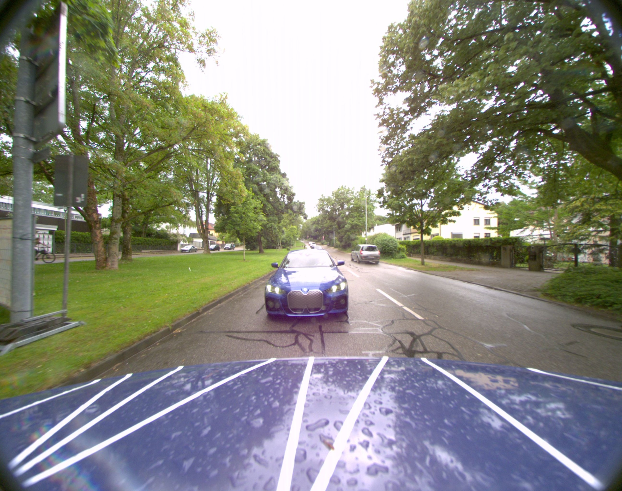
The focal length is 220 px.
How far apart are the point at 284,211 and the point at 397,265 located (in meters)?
16.5

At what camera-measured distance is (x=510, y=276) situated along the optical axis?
10.8 meters

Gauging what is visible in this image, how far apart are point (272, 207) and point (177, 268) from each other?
1557 cm

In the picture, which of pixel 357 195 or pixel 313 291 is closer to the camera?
pixel 313 291

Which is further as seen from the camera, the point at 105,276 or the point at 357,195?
the point at 357,195

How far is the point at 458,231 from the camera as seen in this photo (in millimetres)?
39517

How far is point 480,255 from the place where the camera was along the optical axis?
15212 mm

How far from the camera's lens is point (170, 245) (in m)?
43.0

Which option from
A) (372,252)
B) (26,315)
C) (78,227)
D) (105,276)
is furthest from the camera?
(78,227)

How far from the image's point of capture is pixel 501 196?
10240 millimetres

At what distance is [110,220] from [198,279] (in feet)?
16.1

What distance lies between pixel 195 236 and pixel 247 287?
6188 centimetres

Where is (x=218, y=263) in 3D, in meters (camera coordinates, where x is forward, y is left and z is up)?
(16.28, 6.96, -1.18)

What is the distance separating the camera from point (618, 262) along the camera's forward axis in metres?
8.27

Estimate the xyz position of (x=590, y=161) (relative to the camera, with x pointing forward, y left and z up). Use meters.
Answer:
(5.64, -7.18, 2.23)

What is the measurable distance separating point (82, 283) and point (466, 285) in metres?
14.6

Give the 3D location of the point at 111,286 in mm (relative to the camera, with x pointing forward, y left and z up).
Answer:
(7290, 6701, -1276)

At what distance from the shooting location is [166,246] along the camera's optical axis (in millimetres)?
41895

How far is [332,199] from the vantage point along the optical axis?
44614 mm

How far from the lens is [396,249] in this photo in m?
21.9

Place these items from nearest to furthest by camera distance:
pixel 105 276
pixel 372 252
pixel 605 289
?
pixel 605 289
pixel 105 276
pixel 372 252

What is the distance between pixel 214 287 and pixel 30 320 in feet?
14.5

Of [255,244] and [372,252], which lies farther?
[255,244]
